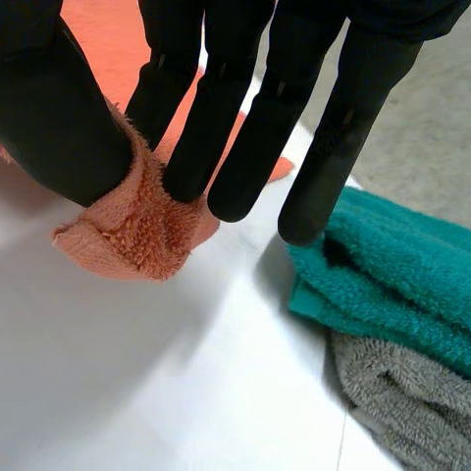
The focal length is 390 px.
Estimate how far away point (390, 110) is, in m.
0.544
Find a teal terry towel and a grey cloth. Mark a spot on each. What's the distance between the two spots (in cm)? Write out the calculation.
Teal terry towel: at (400, 275), depth ≈ 19.2 cm
Grey cloth: at (426, 414), depth ≈ 21.0 cm
Difference in the image plane ≈ 8.3 cm
Depth difference = 21.0 - 19.2 = 1.8 cm
Straight-line distance = √(difference in the image plane² + depth difference²) = √(8.3² + 1.8²) = 8.5 cm
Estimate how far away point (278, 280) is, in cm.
26.6
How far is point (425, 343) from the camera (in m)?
0.202
